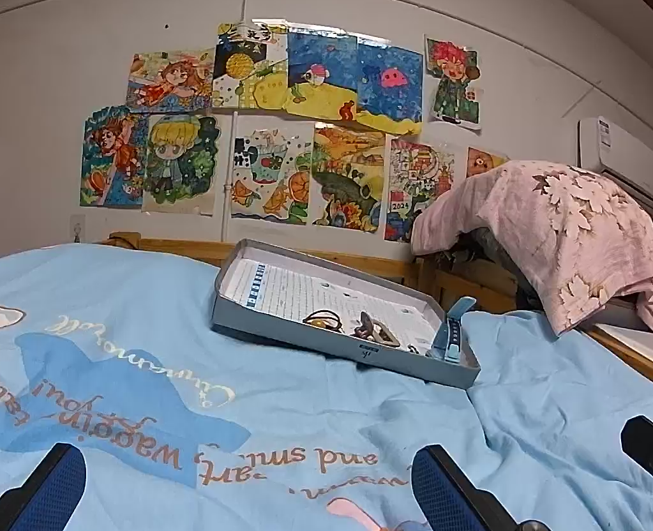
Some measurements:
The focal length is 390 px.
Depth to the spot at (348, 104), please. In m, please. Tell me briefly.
1.32 m.
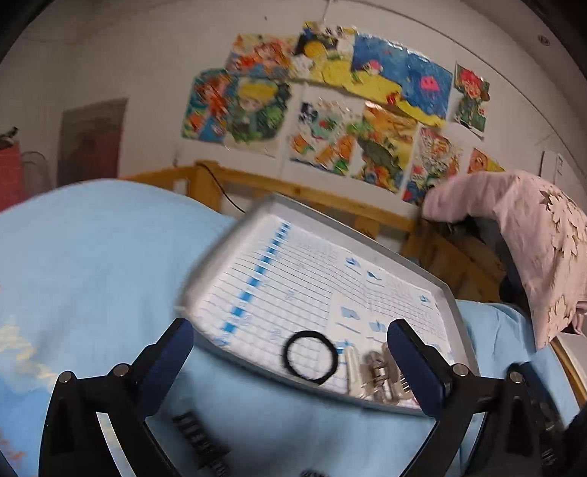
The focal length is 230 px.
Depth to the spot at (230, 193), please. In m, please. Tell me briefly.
1.04 m.
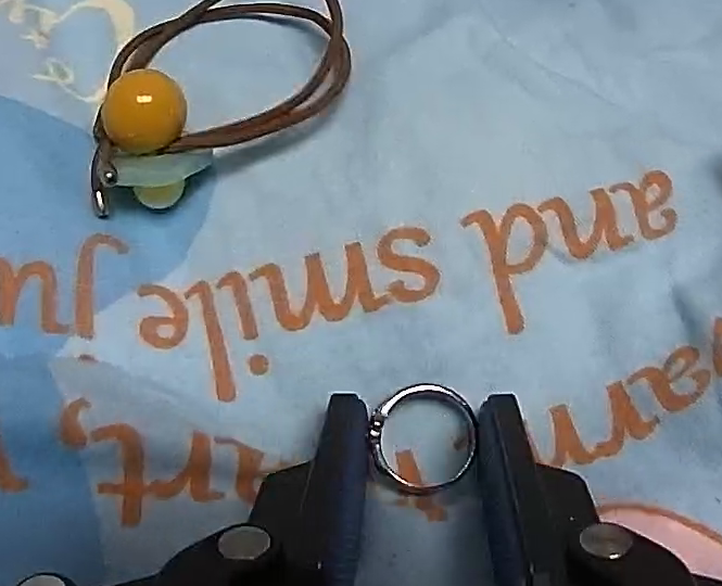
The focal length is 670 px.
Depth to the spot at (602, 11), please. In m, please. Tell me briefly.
0.18 m.
